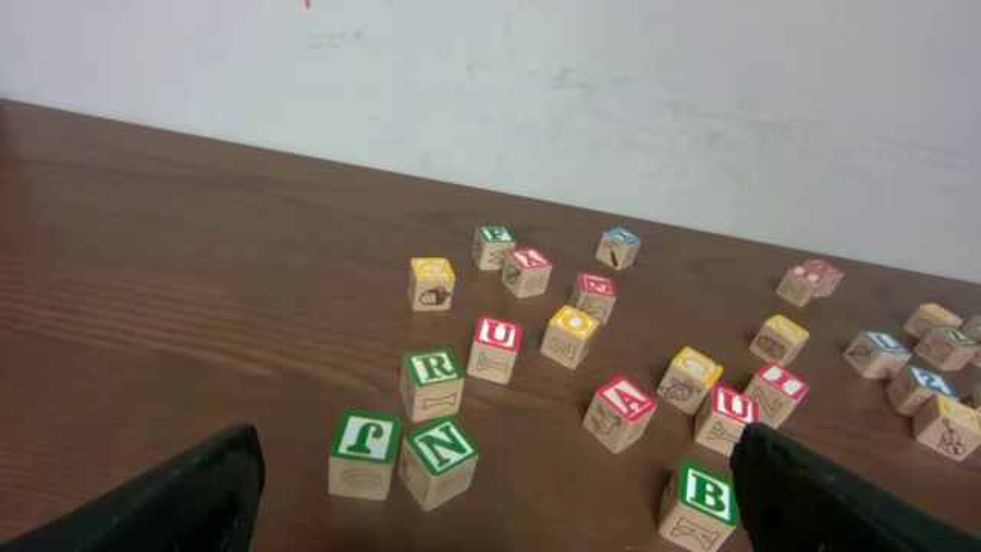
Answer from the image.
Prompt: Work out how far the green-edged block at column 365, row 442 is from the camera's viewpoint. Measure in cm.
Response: About 24.7 cm

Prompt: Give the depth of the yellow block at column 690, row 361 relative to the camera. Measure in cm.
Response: About 35.2 cm

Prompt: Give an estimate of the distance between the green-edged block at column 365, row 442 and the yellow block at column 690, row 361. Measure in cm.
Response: About 23.0 cm

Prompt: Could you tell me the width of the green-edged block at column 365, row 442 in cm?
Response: About 3.1 cm

